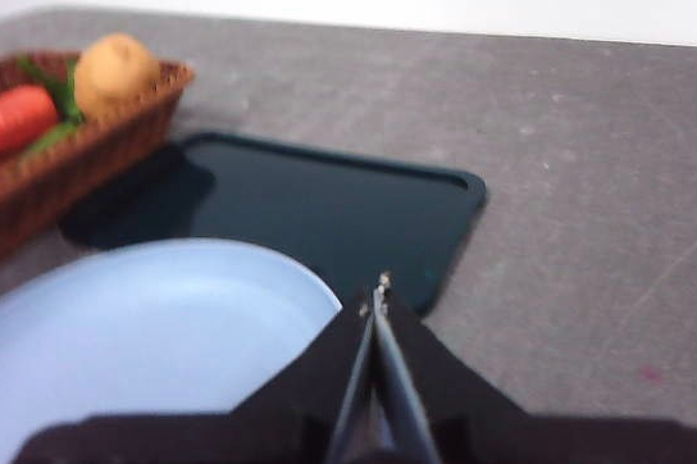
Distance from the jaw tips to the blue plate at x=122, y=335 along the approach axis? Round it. ~14 cm.
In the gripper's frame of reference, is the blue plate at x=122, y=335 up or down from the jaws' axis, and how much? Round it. 11 cm down.
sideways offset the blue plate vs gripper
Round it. 13 cm left.
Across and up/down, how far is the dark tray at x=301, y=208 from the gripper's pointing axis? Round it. 5 cm left / 8 cm down.
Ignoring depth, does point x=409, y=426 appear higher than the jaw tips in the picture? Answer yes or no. No.
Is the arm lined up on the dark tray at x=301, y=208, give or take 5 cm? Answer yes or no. No.
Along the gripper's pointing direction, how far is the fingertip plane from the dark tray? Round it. ~25 cm.
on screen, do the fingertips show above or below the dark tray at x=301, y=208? Below.
